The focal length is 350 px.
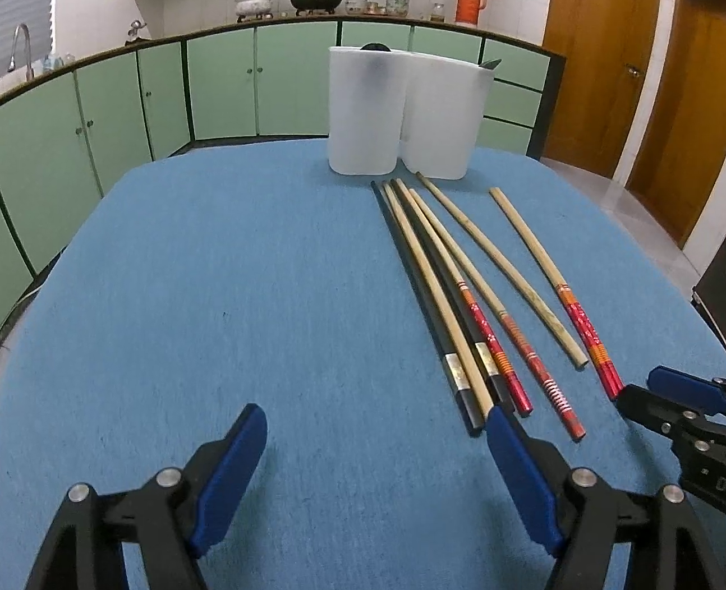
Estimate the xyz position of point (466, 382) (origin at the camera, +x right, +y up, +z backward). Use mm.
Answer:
(47, -39, -148)

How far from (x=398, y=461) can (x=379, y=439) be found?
0.012 metres

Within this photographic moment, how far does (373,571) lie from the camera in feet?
0.297

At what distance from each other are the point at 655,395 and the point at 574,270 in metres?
0.132

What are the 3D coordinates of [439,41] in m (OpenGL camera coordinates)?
(0.364, 1.306, -1.378)

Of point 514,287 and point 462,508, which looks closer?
point 462,508

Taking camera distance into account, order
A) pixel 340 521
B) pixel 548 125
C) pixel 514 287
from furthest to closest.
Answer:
1. pixel 548 125
2. pixel 514 287
3. pixel 340 521

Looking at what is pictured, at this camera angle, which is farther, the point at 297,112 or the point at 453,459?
the point at 297,112

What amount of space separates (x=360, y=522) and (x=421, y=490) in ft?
0.087

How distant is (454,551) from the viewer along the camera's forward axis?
0.096m

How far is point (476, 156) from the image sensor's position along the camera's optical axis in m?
0.399

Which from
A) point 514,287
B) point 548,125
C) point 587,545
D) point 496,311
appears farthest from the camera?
point 548,125

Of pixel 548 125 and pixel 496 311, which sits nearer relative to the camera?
pixel 496 311

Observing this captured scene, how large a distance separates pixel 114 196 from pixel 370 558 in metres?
0.402

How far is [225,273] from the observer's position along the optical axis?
0.204 m

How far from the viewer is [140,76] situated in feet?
3.940

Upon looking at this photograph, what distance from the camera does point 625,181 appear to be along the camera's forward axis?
6.774ft

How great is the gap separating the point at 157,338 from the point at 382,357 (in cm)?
12.2

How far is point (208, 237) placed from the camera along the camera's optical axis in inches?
9.18

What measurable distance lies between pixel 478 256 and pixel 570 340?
0.089 m

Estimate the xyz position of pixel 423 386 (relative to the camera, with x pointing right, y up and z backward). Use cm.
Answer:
(2.8, -4.1, -15.1)

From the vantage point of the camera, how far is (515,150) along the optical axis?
1.723 meters

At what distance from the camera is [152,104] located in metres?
1.373
